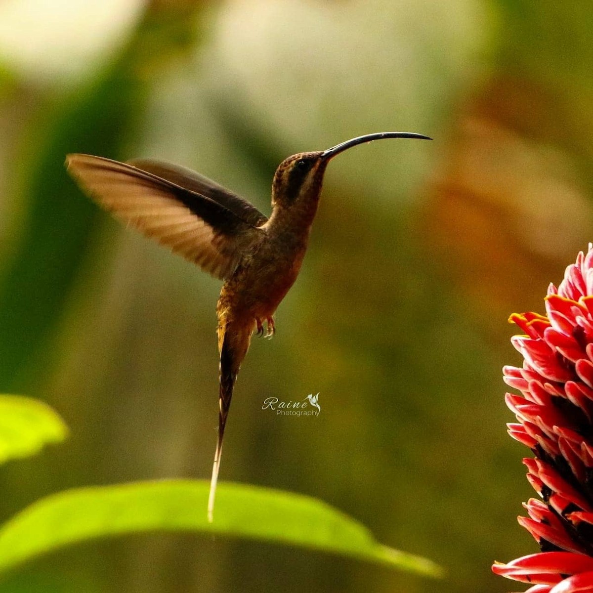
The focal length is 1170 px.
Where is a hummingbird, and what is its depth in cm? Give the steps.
Position in the image: (223, 238)
Opposite edges: (163, 161), (273, 333)
Size in pixels = √((273 - 163)² + (333 - 161)²) = 204 px
Real size ≈ 6.9 cm
Distance from the camera = focal length × real size / size in pixels = 1170 × 6.9 / 204 = 39.6 cm
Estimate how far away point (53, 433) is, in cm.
50.2
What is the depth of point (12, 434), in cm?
51.4
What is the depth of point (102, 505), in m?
0.521
